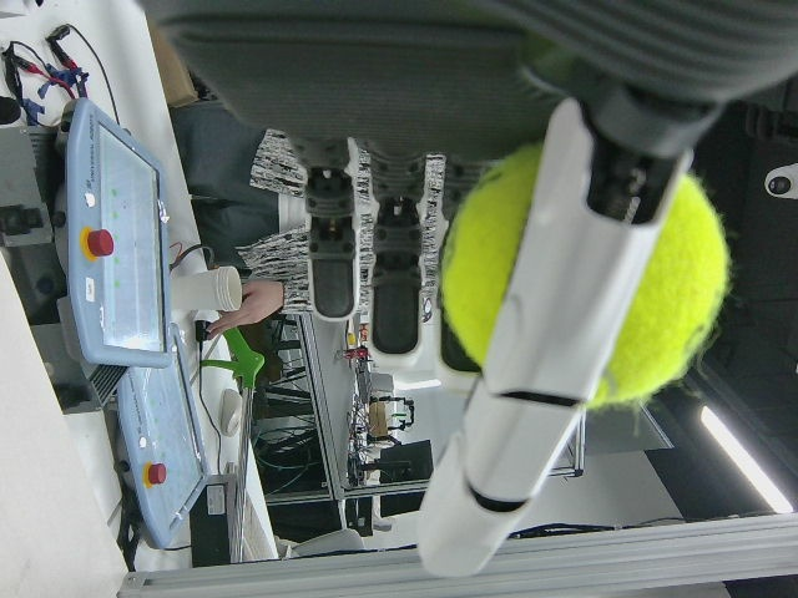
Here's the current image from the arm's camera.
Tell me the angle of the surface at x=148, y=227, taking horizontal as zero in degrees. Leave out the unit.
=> 5
